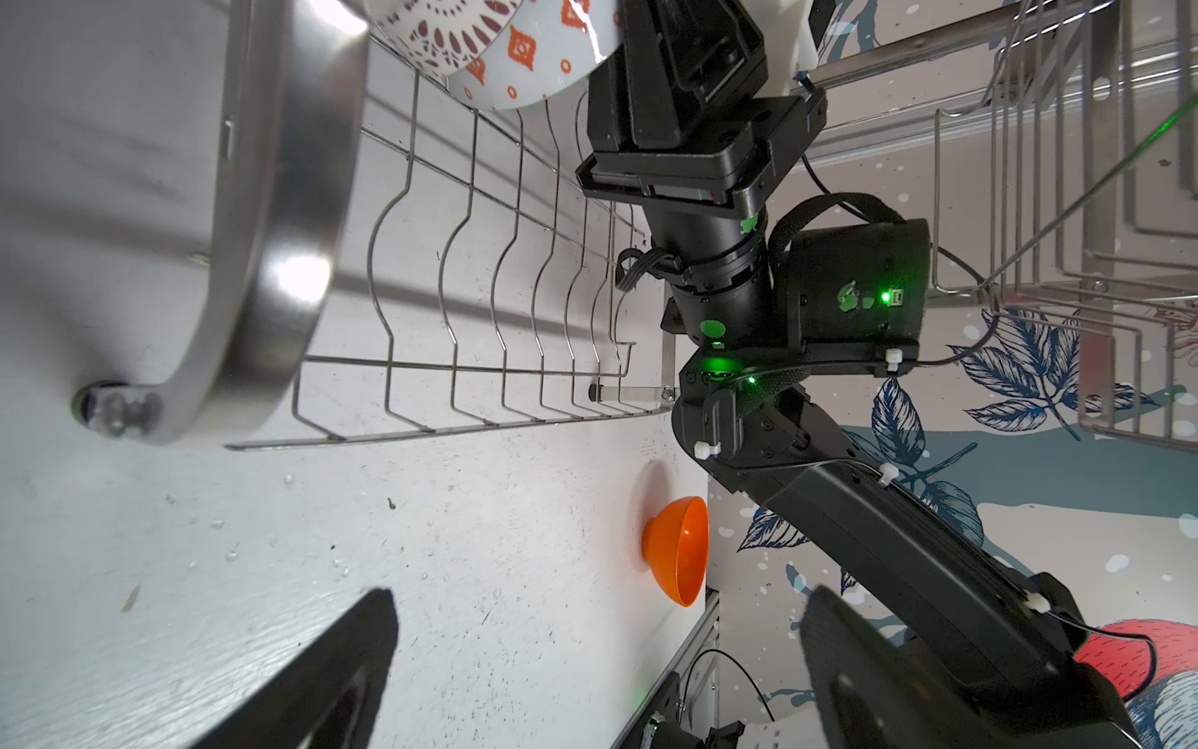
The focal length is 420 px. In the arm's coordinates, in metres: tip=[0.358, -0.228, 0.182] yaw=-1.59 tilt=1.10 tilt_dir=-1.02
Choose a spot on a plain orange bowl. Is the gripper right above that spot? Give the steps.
Plain orange bowl: at (676, 542)
Going straight down, the gripper lands at: (257, 501)
Error right in the image ≈ 0.358 m
Error up in the image ≈ -0.116 m
Image right, in the arm's axes = (cos(yaw), sin(yaw)) = (cos(-1.59), sin(-1.59)) = (-0.019, -1.000)
Image up, in the arm's axes = (-sin(yaw), cos(yaw)) = (1.000, -0.019)
Move = error right × image right + error up × image up = 0.358 × (-0.019, -1.000) + (-0.116) × (1.000, -0.019) = (-0.123, -0.356) m
New position = tip + move = (0.358, -0.228) + (-0.123, -0.356) = (0.235, -0.584) m
Length of the move = √((-0.123)² + (-0.356)²) = 0.377 m
Lined up (within 0.02 m)? 0.377 ≥ 0.02, so no
